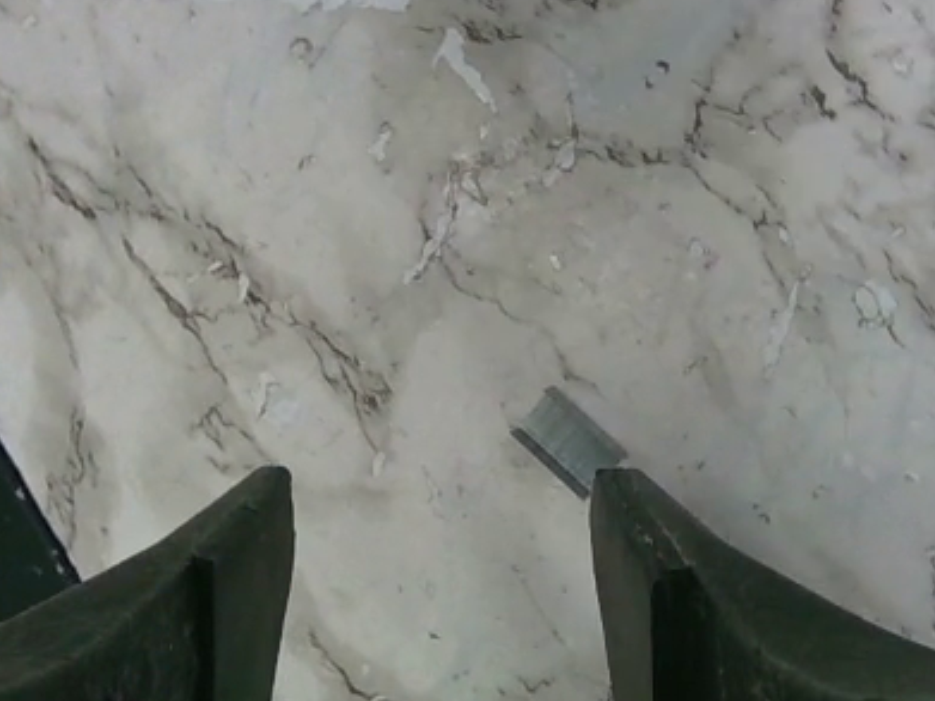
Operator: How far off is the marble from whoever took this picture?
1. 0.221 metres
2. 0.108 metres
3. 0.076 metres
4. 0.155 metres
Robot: 1
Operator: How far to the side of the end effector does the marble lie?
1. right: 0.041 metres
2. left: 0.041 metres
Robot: 2
